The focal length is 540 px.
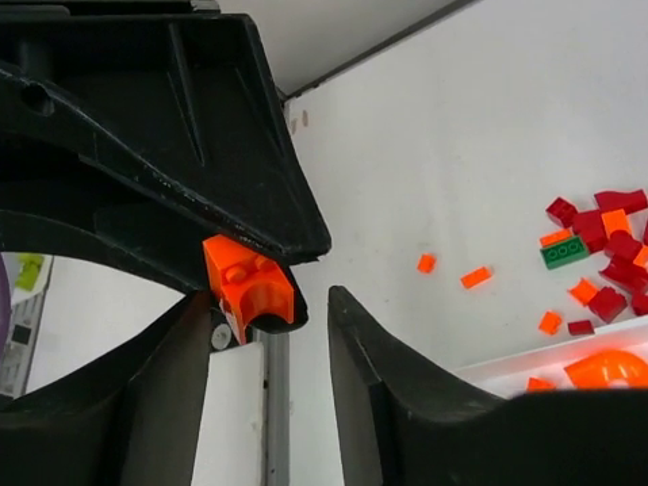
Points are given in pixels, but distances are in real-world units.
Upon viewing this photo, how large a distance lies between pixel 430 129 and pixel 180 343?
510mm

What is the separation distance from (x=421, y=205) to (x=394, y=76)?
188 millimetres

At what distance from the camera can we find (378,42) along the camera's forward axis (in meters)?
0.760

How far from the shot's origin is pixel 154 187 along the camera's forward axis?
13.2 centimetres

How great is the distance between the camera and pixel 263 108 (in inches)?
5.83

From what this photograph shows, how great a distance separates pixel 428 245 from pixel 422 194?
58 millimetres

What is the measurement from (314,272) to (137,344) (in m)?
0.483

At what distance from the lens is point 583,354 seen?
386mm

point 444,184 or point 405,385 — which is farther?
point 444,184

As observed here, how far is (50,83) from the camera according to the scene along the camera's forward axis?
128 mm

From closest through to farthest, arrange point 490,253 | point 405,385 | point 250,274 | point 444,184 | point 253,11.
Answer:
point 405,385
point 250,274
point 490,253
point 444,184
point 253,11

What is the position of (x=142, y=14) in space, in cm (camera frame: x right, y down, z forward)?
(-5.1, -6.4, 14.5)

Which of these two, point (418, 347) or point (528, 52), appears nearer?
point (418, 347)

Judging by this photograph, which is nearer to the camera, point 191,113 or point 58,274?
point 191,113

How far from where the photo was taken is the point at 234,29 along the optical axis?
0.156 metres

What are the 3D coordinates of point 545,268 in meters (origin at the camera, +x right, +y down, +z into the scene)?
(0.179, 0.021, 0.445)

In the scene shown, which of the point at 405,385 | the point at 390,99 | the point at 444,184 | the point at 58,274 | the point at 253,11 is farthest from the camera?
the point at 58,274

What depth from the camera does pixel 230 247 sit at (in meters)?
0.132

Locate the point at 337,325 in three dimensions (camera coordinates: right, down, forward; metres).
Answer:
(0.003, 0.017, 0.113)

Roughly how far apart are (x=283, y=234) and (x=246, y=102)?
4.7cm

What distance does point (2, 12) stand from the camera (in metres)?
0.133

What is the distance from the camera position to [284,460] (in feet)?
1.659

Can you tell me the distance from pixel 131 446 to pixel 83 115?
8.8 centimetres
